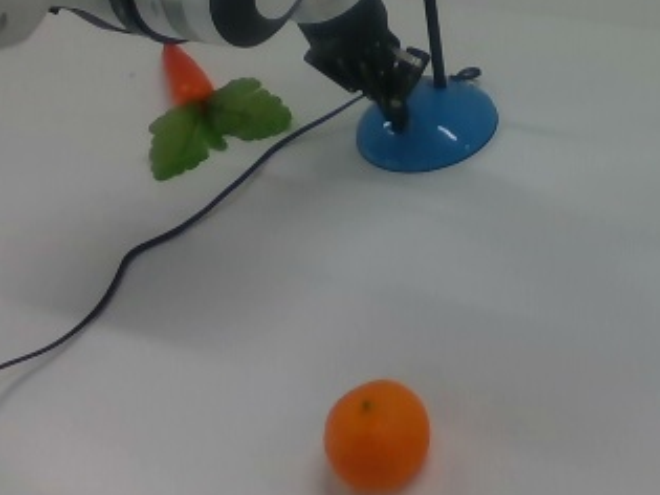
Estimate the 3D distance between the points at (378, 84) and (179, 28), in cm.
24.3
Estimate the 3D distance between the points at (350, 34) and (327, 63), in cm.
10.3
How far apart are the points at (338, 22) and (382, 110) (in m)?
0.15
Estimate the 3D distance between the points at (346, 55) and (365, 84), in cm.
7.6
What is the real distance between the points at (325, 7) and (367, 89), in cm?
14.9
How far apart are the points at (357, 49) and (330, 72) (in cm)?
9.4
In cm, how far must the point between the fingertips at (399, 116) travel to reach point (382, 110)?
2.5
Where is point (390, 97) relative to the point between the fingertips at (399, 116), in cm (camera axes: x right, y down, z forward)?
-0.3, -1.9, -4.6
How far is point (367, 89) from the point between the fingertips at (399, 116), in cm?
5.6
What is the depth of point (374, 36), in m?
1.10
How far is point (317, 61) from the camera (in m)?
1.17
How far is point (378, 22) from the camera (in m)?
1.10
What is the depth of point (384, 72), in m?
1.14
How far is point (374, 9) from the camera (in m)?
1.09
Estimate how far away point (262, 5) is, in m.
0.94
